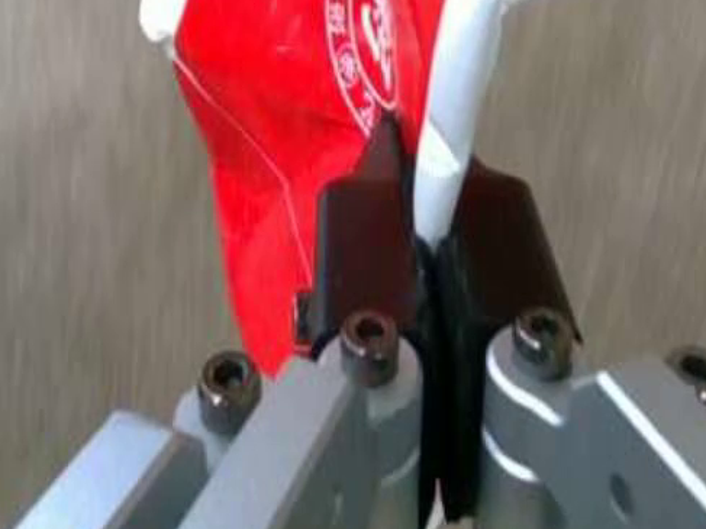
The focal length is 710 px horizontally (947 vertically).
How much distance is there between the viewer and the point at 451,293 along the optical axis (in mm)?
107

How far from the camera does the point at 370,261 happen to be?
107mm

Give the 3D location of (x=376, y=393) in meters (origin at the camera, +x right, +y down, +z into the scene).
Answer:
(0.003, 0.012, 0.093)

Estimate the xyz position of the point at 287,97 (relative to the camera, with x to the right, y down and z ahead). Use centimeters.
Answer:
(-1.5, -2.9, 15.8)

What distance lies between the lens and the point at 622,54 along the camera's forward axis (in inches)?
10.60

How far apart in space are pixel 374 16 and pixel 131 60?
0.206 m

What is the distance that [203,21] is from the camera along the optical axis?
0.530ft

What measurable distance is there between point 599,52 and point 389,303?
204 mm

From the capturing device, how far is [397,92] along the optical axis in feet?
0.428

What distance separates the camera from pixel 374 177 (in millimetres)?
121

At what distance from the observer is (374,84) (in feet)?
0.477

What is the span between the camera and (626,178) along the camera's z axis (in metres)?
0.253

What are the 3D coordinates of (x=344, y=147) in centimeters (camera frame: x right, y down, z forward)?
(-0.2, -1.9, 15.2)

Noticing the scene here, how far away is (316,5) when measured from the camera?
15.0cm
